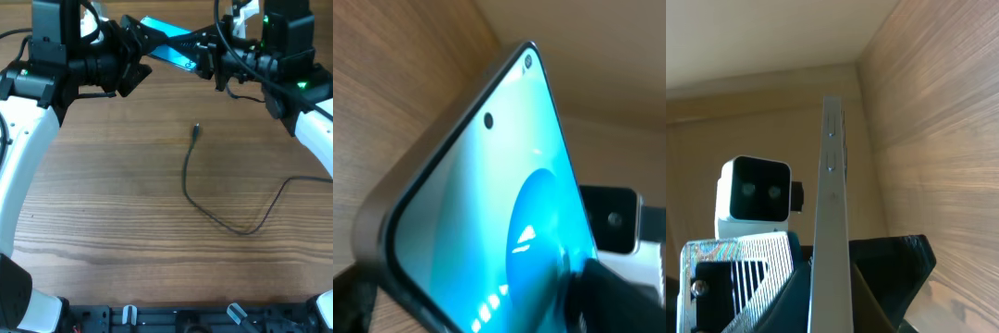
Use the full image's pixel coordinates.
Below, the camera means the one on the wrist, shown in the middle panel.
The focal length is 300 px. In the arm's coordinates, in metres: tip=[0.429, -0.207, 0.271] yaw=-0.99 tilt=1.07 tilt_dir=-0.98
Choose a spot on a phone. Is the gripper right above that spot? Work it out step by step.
Phone: at (501, 184)
Going straight down, the gripper lands at: (480, 272)
Gap right in the image ~ -0.006 m, after correcting for the viewing angle (in raw pixels, the point is right of the landing spot)
Gap up in the image ~ 0.037 m
Image right, in the arm's axes = (cos(yaw), sin(yaw)) = (cos(-0.99), sin(-0.99)) = (0.549, -0.836)
Image up, in the arm's axes = (-sin(yaw), cos(yaw)) = (0.836, 0.549)
Move = gap right * image right + gap up * image up = -0.006 * (0.549, -0.836) + 0.037 * (0.836, 0.549) = (0.028, 0.025) m
New position = tip + move = (0.429, -0.207) + (0.028, 0.025) = (0.457, -0.182) m
Length of the move = sqrt(0.028**2 + 0.025**2) = 0.038 m
Lined up (within 0.02 m)? 0.038 >= 0.02, so no
